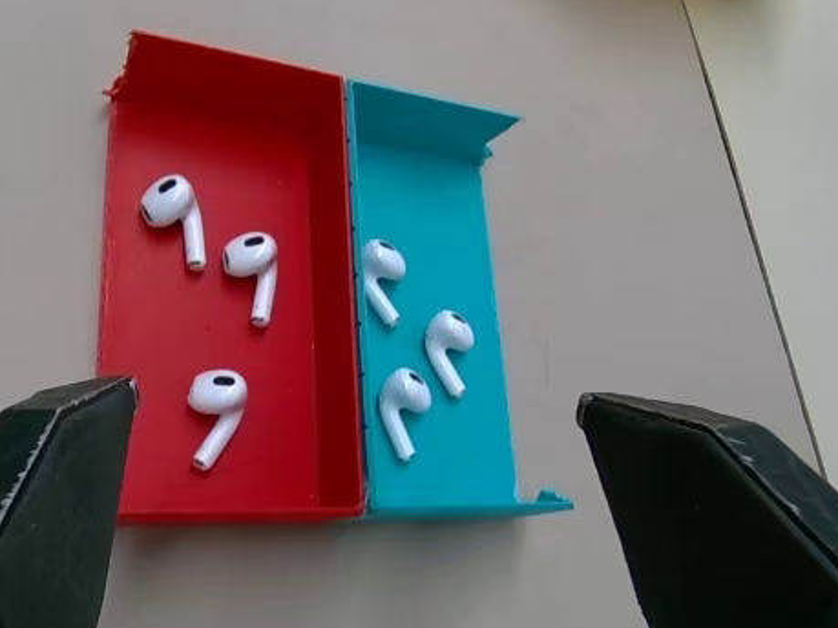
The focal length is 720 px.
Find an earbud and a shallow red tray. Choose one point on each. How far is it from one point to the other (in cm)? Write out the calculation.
Earbud: pixel (404, 391), depth ≈ 24.1 cm
Shallow red tray: pixel (241, 125), depth ≈ 25.7 cm
Gap across the image ≈ 11.0 cm
Depth gap = 25.7 - 24.1 = 1.6 cm
Distance = √(gap across the image² + depth gap²) = √(11.0² + 1.6²) = 11.1 cm
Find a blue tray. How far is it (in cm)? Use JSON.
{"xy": [420, 152], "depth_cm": 28.4}
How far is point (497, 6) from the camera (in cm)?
32.7
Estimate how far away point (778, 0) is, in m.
0.41
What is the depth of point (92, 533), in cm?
8.4
